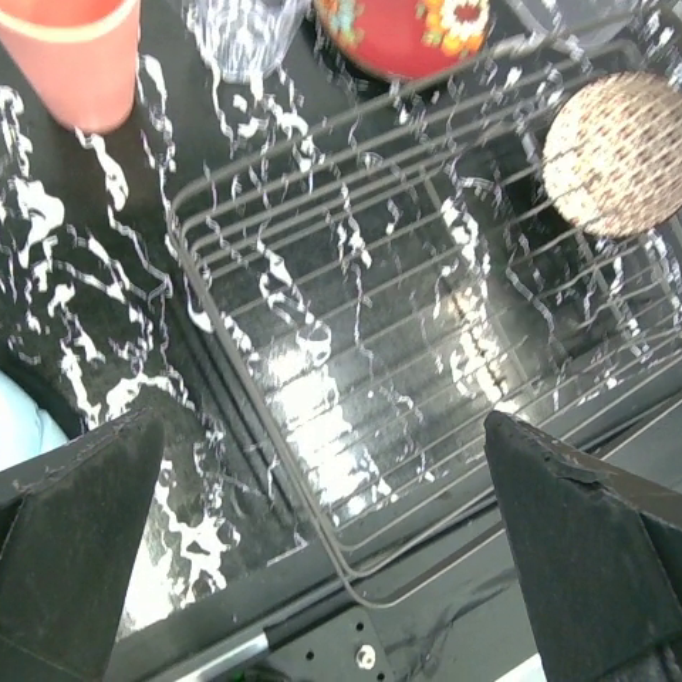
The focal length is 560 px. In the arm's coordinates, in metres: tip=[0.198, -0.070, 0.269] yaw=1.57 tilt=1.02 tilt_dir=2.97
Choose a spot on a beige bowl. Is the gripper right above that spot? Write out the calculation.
Beige bowl: pixel (625, 142)
Where the gripper would land: (233, 417)
Gap right in the picture ≈ 0.269 m
Gap up in the picture ≈ 0.201 m
Picture right, in the arm's axes = (cos(yaw), sin(yaw)) = (cos(1.57), sin(1.57)) = (0.001, 1.000)
Picture up, in the arm's axes = (-sin(yaw), cos(yaw)) = (-1.000, 0.001)
Move = gap right × picture right + gap up × picture up = 0.269 × (0.001, 1.000) + 0.201 × (-1.000, 0.001) = (-0.201, 0.269) m
New position = tip + move = (0.198, -0.070) + (-0.201, 0.269) = (-0.003, 0.199) m
Length of the move = √((-0.201)² + 0.269²) = 0.336 m
Lined up (within 0.02 m)? 0.336 ≥ 0.02, so no
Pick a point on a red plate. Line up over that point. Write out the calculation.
Red plate: pixel (398, 39)
Where the gripper would land: (233, 417)
Gap right in the picture ≈ 0.124 m
Gap up in the picture ≈ 0.310 m
Picture right, in the arm's axes = (cos(yaw), sin(yaw)) = (cos(1.57), sin(1.57)) = (0.001, 1.000)
Picture up, in the arm's axes = (-sin(yaw), cos(yaw)) = (-1.000, 0.001)
Move = gap right × picture right + gap up × picture up = 0.124 × (0.001, 1.000) + 0.310 × (-1.000, 0.001) = (-0.310, 0.124) m
New position = tip + move = (0.198, -0.070) + (-0.310, 0.124) = (-0.112, 0.054) m
Length of the move = √((-0.310)² + 0.124²) = 0.334 m
Lined up before the move (within 0.02 m)? 0.334 ≥ 0.02, so no
